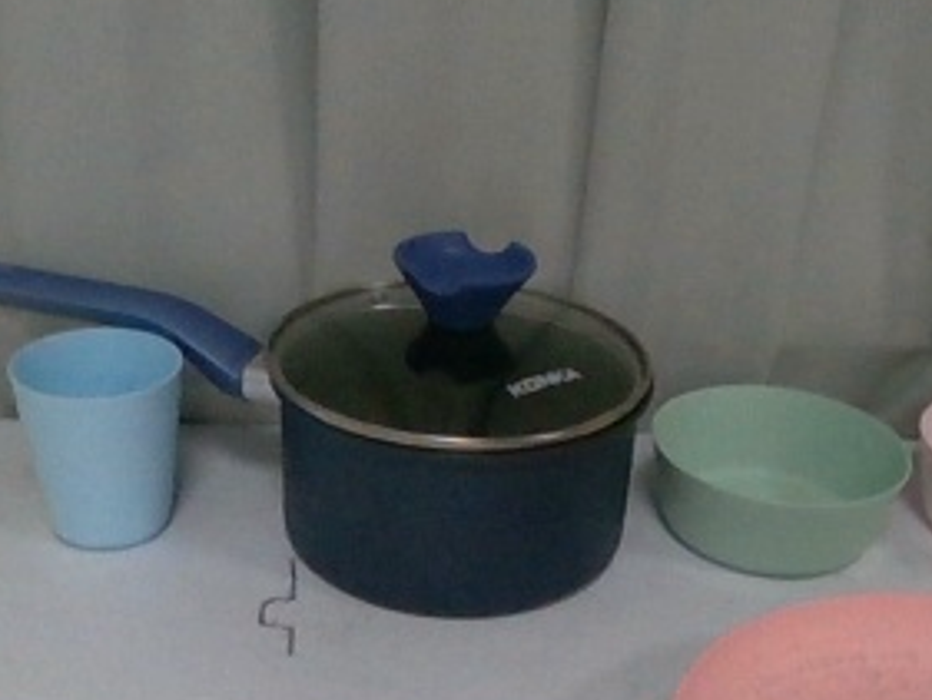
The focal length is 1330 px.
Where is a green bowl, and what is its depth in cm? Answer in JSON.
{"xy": [807, 512], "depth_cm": 57.0}
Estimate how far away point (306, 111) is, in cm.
61.2
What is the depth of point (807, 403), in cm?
66.4
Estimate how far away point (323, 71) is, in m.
0.591
